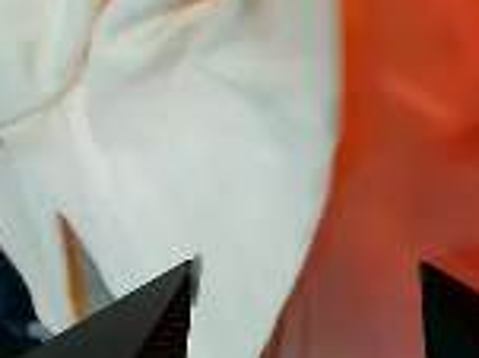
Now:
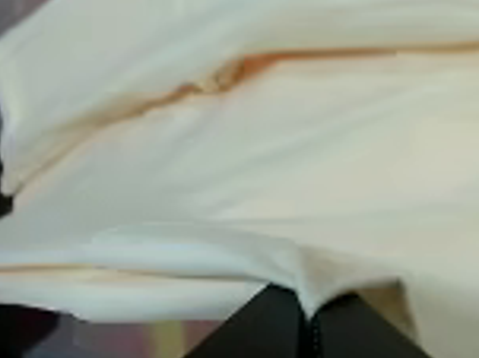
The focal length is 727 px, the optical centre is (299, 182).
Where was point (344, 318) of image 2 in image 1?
on the gripper
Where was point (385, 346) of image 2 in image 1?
on the gripper
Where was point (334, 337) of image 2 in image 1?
on the gripper
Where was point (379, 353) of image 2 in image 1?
on the gripper
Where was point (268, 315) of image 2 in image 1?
on the gripper
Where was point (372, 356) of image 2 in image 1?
on the gripper
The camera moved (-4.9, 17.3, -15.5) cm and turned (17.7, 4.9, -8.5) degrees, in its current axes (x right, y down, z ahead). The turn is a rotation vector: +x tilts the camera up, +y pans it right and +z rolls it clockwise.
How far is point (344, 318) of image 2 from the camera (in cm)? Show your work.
In image 1: it moves with the camera, so can't triangulate
Depth ≈ 15.6 cm
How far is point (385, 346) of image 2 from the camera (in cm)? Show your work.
In image 1: it moves with the camera, so can't triangulate
Depth ≈ 14.0 cm
